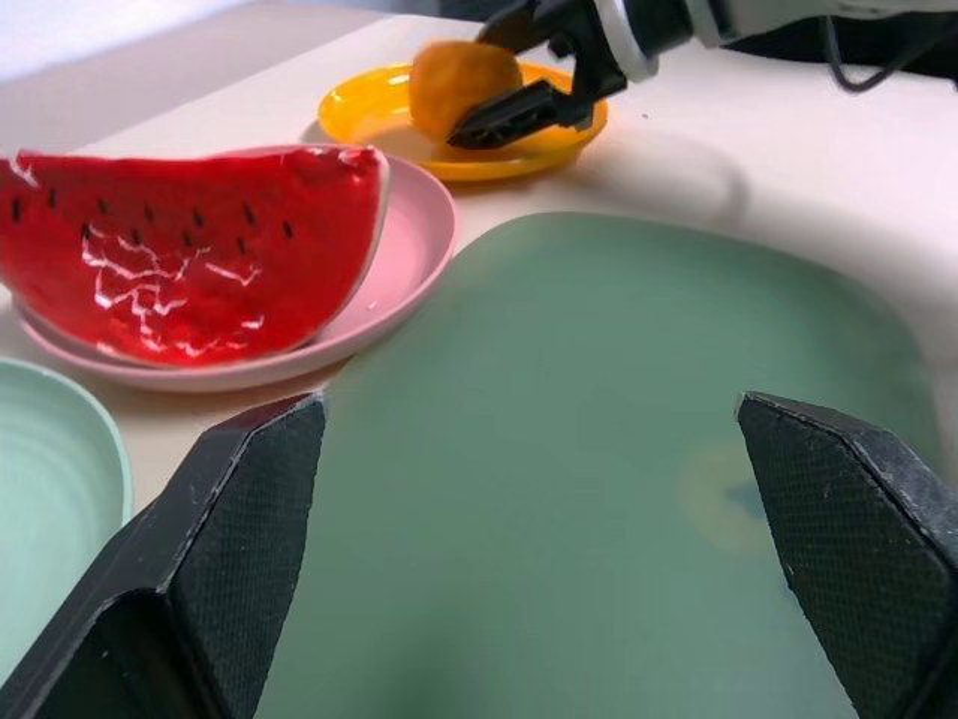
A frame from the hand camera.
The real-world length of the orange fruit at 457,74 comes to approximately 2.6 in.
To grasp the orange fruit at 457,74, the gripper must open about 1.8 in.
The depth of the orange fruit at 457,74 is 13.7 in.
